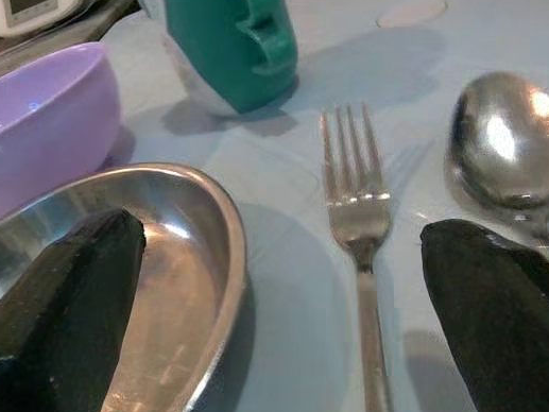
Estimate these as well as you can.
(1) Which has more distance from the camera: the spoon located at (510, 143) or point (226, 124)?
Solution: Point (226, 124)
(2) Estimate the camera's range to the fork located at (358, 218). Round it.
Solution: 16cm
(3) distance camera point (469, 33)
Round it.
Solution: 26cm
